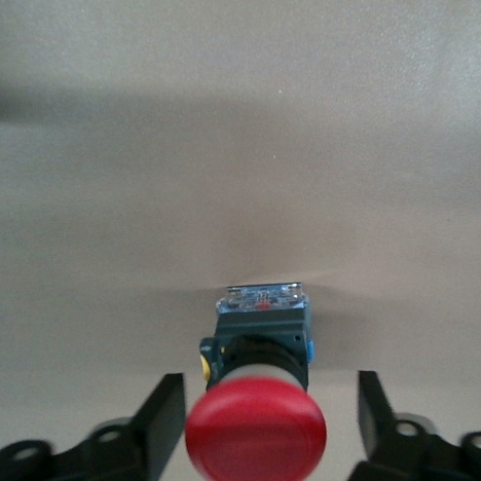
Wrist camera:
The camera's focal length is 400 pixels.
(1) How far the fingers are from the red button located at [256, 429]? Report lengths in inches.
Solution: 2.4 in
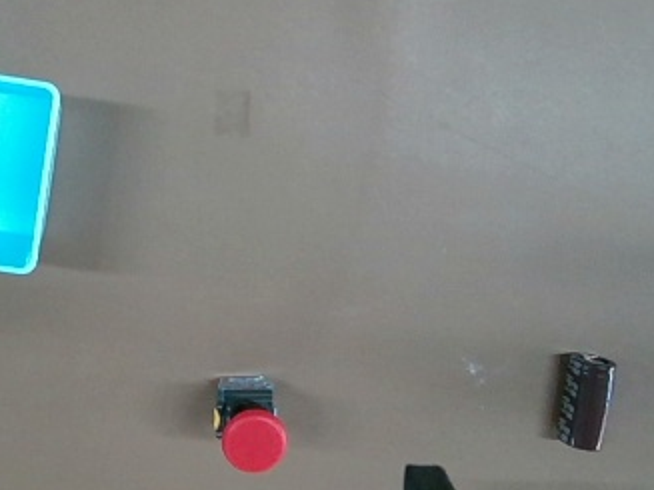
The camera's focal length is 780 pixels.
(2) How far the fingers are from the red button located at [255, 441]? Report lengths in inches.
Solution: 12.0 in
